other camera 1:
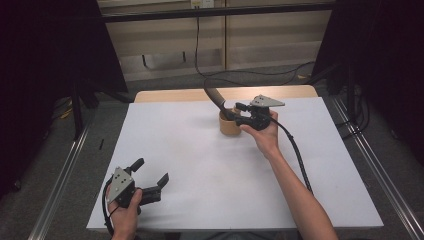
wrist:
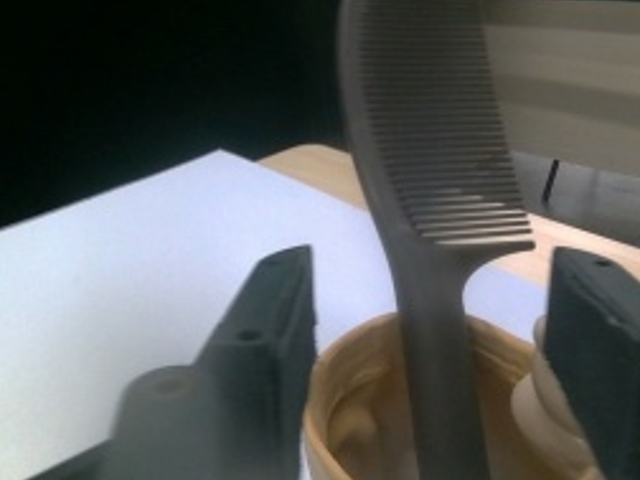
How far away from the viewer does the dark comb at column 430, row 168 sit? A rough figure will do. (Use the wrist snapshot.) 162 millimeters.
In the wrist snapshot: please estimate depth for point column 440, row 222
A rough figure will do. 157 millimeters.
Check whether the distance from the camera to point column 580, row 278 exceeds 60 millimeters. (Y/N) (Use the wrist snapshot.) Y.
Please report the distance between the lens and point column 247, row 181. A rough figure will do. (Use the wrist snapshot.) 468 millimeters.
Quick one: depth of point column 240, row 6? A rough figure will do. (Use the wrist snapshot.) 1334 millimeters.
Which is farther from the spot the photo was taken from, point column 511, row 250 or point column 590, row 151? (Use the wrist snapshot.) Point column 590, row 151.
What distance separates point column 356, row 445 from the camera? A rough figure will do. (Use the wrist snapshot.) 158 millimeters.
